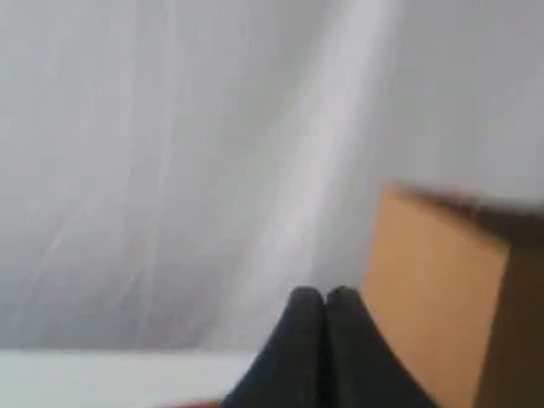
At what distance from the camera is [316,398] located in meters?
0.081

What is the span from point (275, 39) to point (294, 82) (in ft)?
0.202

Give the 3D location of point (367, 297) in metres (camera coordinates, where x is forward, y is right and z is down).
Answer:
(0.389, 0.061, 0.059)

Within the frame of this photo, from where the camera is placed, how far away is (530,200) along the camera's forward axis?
2.982 ft

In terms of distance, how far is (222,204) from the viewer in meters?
0.825

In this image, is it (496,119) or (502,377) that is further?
(496,119)

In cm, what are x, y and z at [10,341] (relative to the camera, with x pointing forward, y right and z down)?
(82.4, -33.1, 17.4)

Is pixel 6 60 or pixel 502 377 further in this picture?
pixel 6 60

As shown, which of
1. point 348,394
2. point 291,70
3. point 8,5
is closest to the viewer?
point 348,394

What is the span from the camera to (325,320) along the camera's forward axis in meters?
0.101

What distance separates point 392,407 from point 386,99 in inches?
30.88

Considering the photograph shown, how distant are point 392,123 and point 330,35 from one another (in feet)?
0.492

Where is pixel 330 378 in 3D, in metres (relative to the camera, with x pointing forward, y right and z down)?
(0.092, 0.009, 0.026)

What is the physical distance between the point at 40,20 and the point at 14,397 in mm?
412

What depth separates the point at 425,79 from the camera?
834mm

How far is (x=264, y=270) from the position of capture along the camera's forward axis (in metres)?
0.859

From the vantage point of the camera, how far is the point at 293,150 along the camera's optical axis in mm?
826

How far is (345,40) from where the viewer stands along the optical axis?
31.53 inches

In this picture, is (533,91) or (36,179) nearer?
(36,179)

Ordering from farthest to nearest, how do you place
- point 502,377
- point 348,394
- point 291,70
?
point 291,70 > point 502,377 > point 348,394

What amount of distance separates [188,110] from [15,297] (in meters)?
0.321

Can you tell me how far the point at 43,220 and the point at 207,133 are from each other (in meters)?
0.229

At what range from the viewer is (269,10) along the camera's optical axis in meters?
0.773
